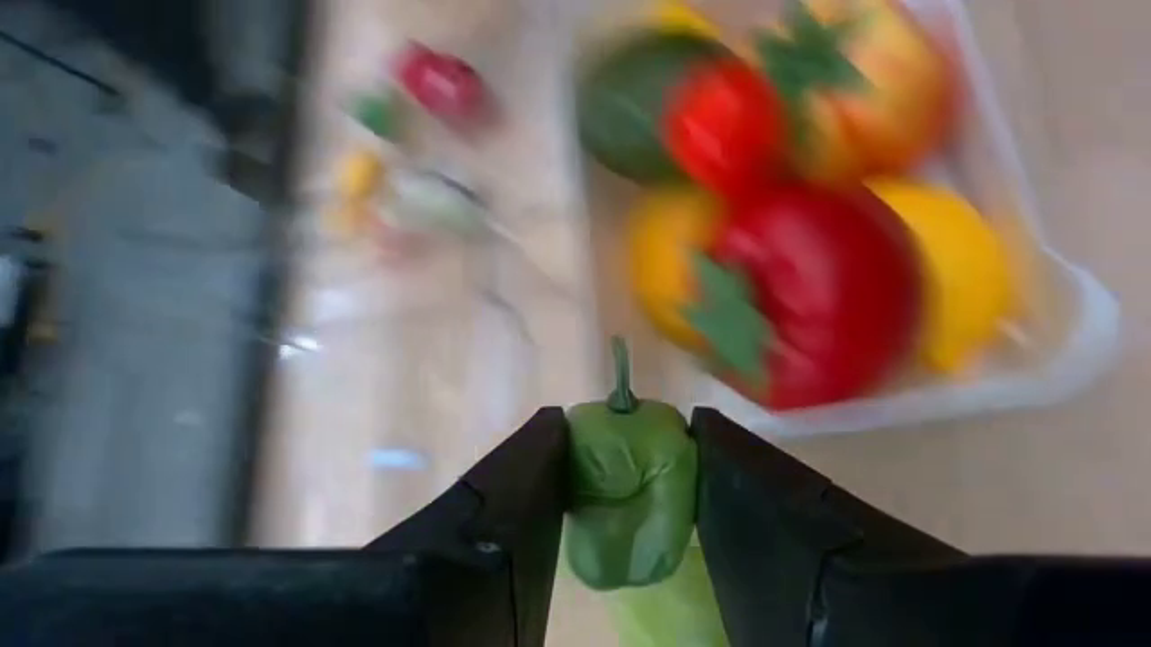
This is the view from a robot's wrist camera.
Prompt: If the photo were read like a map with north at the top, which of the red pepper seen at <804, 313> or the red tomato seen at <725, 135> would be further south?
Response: the red pepper

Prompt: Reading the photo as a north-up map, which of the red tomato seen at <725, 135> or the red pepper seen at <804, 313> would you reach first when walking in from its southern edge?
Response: the red pepper

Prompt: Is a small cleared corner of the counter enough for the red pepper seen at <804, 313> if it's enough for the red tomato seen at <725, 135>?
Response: no

